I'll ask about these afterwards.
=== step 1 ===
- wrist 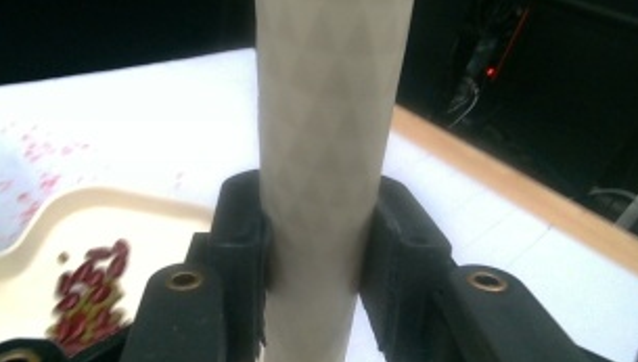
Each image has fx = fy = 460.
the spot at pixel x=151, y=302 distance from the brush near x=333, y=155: 3.7 centimeters
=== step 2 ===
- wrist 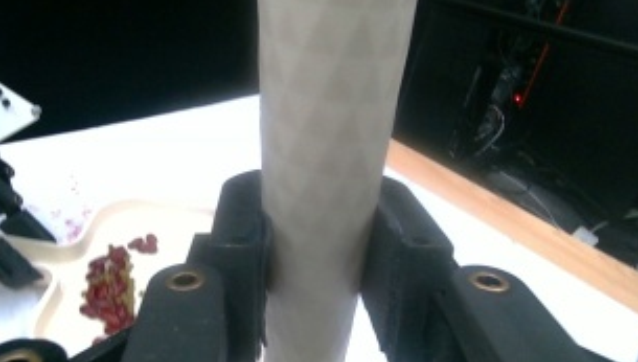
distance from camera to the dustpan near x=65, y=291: 30.4 centimeters
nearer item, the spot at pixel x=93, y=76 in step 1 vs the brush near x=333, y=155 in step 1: the brush near x=333, y=155 in step 1
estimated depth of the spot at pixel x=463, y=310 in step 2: 6.8 centimeters
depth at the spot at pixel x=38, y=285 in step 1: 22.9 centimeters
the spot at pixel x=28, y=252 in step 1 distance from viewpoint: 23.6 centimeters
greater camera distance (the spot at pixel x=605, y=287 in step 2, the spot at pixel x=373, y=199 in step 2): the spot at pixel x=605, y=287 in step 2
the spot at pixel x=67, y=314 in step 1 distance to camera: 22.0 centimeters
